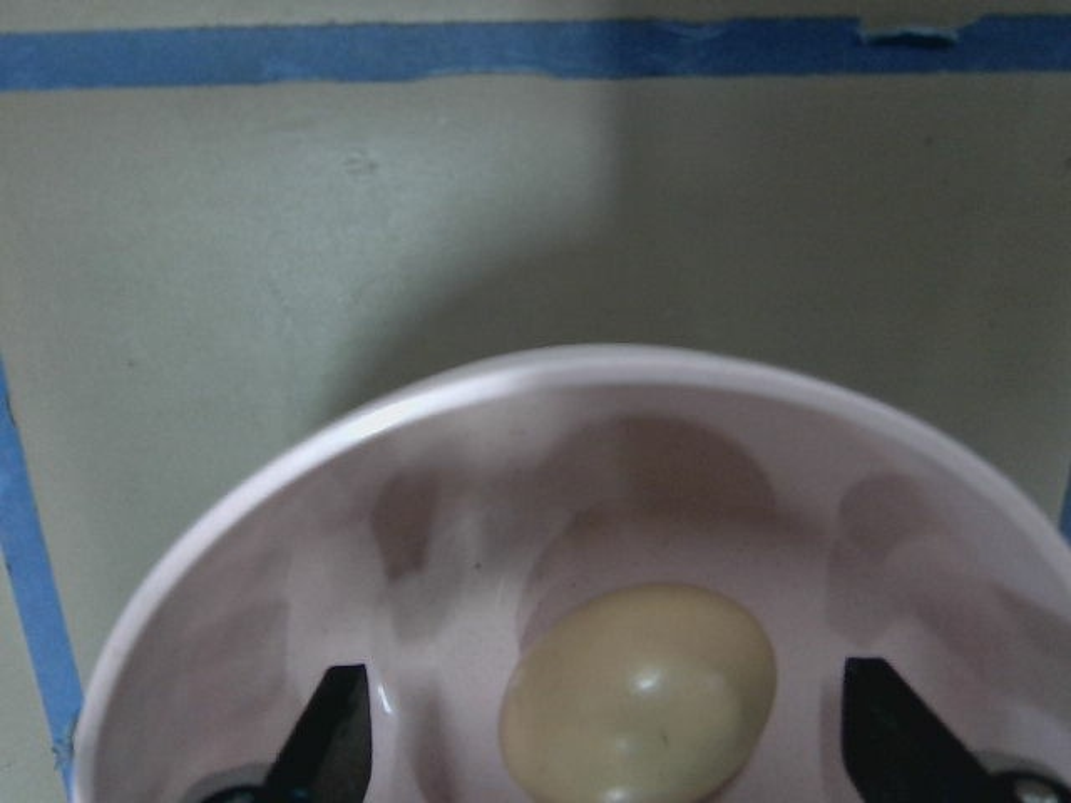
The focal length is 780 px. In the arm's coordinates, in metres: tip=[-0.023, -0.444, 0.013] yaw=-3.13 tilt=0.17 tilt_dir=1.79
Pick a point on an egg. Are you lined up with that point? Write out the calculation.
Egg: at (638, 696)
Going straight down, the gripper lands at: (600, 682)
Offset right in the picture ≈ 0.006 m
Offset up in the picture ≈ 0.006 m
Picture right, in the arm's axes = (cos(yaw), sin(yaw)) = (cos(-3.13), sin(-3.13)) = (-1.000, -0.012)
Picture up, in the arm's axes = (-sin(yaw), cos(yaw)) = (0.012, -1.000)
Move = offset right * picture right + offset up * picture up = 0.006 * (-1.000, -0.012) + 0.006 * (0.012, -1.000) = (-0.006, -0.006) m
New position = tip + move = (-0.023, -0.444) + (-0.006, -0.006) = (-0.029, -0.450) m
Distance to move = sqrt((-0.006)^2 + (-0.006)^2) = 0.008 m
Lined up (within 0.02 m)? 0.008 < 0.02, so yes
